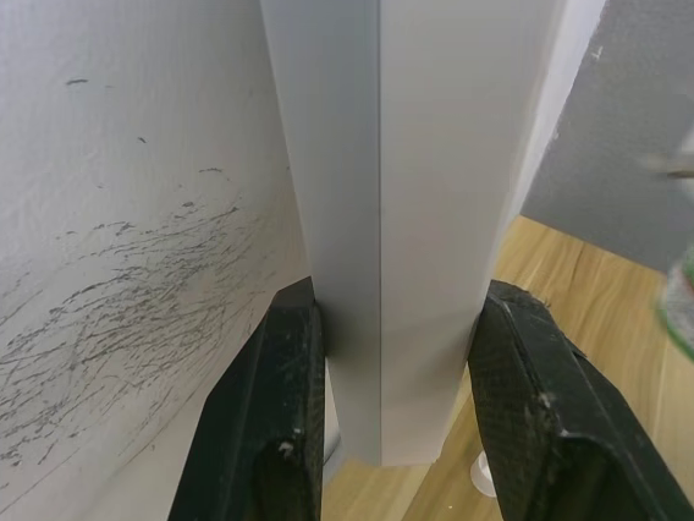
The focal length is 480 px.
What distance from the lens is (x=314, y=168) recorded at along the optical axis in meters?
0.063

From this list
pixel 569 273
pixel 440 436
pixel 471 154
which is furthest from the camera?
pixel 569 273

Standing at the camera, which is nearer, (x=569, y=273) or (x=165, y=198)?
(x=165, y=198)

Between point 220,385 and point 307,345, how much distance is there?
0.013 metres

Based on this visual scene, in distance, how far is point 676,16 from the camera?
531 millimetres

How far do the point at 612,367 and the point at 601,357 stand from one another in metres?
0.011

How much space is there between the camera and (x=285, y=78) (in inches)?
2.25

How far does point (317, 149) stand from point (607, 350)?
0.443m

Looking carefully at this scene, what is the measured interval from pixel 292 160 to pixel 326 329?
33 mm

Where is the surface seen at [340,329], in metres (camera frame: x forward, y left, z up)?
(0.083, 0.001, -0.012)

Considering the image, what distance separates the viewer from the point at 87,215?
0.298 ft

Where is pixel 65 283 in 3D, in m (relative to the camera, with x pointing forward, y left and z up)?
(0.094, 0.055, -0.004)

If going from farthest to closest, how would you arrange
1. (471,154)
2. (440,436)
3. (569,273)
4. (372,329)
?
(569,273) > (440,436) > (372,329) > (471,154)

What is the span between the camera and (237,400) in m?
0.065

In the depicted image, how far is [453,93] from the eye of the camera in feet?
0.180

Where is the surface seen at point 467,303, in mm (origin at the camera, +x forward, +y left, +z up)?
(76, -19, -7)

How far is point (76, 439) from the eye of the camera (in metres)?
0.117

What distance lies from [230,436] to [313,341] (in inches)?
0.67

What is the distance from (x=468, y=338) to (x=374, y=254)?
0.026 meters

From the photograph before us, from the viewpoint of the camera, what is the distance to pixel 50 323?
96mm

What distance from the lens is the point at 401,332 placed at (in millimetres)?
81

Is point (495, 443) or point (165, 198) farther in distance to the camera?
point (165, 198)
